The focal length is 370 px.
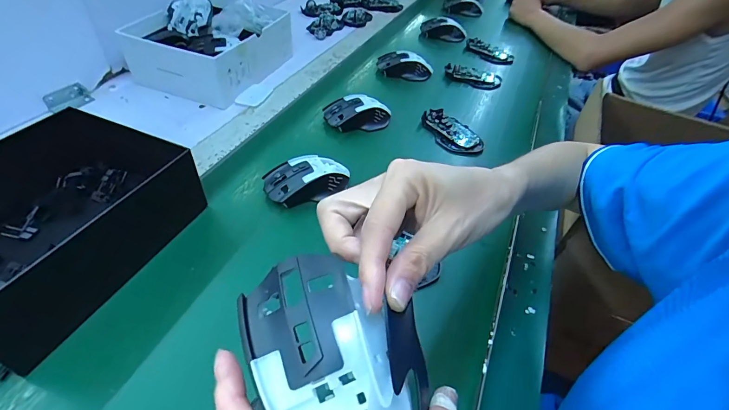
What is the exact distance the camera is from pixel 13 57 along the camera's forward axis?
1.697 feet

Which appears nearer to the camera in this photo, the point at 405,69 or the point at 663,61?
the point at 405,69

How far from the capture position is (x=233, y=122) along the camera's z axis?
1.921 ft

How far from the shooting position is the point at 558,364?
0.643 metres

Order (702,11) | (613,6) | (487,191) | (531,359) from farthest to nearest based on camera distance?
(613,6) > (702,11) > (531,359) > (487,191)

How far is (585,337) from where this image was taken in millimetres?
586

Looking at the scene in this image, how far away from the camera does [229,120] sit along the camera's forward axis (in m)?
0.607

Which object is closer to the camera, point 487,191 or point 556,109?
point 487,191

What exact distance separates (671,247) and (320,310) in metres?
0.267

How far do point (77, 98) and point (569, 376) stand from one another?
95.6 centimetres

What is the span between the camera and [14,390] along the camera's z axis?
0.302 meters

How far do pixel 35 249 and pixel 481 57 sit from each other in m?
0.843

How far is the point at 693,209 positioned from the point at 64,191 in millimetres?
610

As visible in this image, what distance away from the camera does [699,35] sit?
2.422ft

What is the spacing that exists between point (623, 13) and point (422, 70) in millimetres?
737

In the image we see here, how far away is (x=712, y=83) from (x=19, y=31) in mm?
1314

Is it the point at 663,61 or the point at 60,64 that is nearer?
the point at 60,64

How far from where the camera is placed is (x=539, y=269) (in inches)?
17.20

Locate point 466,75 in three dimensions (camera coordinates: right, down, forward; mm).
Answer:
(207, -262, 744)

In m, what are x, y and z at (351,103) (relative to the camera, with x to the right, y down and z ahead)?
(-0.021, -0.164, 0.593)

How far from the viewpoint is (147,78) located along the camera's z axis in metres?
0.639

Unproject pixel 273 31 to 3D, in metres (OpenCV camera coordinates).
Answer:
(-0.174, -0.332, 0.703)

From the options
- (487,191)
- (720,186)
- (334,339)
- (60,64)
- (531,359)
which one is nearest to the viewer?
(334,339)
